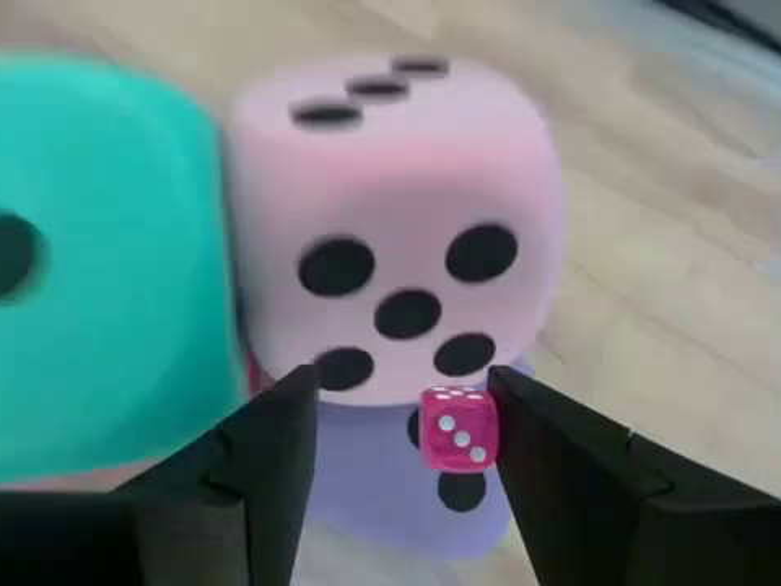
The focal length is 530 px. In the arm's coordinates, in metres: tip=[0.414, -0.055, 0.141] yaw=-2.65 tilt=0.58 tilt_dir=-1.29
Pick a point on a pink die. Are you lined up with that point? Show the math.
Pink die: pixel (392, 244)
Spot straight below the gripper: (380, 388)
Gap right in the picture ≈ -0.003 m
Gap up in the picture ≈ 0.029 m
Picture right, in the arm's axes = (cos(yaw), sin(yaw)) = (cos(-2.65), sin(-2.65)) = (-0.882, -0.472)
Picture up, in the arm's axes = (-sin(yaw), cos(yaw)) = (0.472, -0.882)
Move = gap right × picture right + gap up × picture up = -0.003 × (-0.882, -0.472) + 0.029 × (0.472, -0.882) = (0.016, -0.024) m
Target = tip + move = (0.414, -0.055) + (0.016, -0.024) = (0.430, -0.079) m
Length of the move = √(0.016² + (-0.024)²) = 0.029 m
Lined up (within 0.02 m)? 0.029 ≥ 0.02, so no
